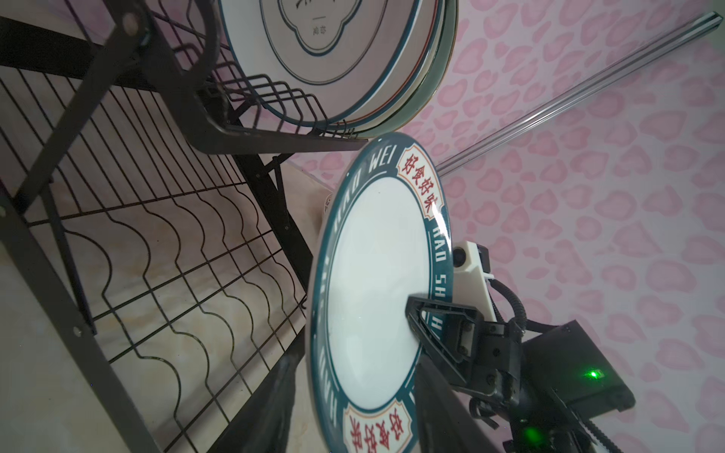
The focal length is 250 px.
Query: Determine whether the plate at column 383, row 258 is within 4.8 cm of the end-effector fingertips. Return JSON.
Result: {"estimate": false}
